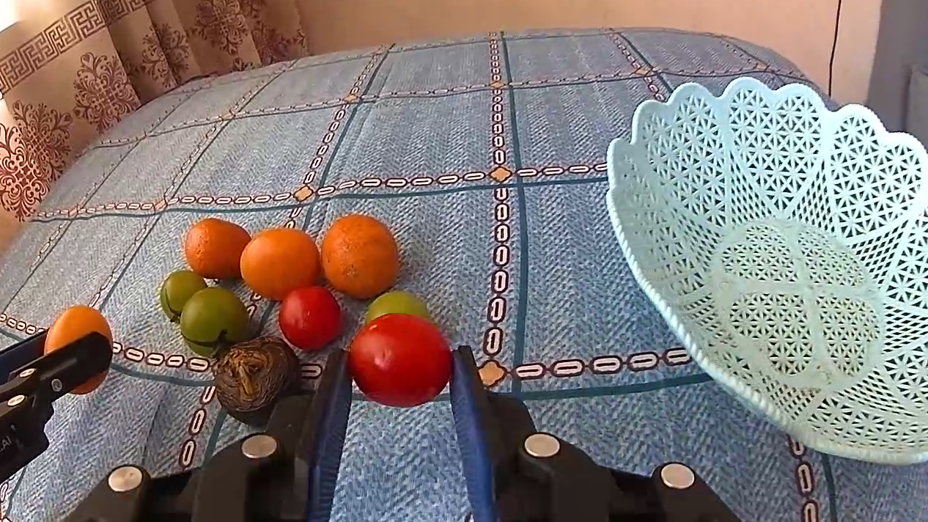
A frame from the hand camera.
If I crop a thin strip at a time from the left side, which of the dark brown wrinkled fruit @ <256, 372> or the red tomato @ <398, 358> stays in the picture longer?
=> the red tomato
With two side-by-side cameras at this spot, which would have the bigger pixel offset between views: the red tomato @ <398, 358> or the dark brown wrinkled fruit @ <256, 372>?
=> the red tomato
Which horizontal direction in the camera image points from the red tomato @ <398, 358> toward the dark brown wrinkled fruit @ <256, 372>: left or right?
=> left
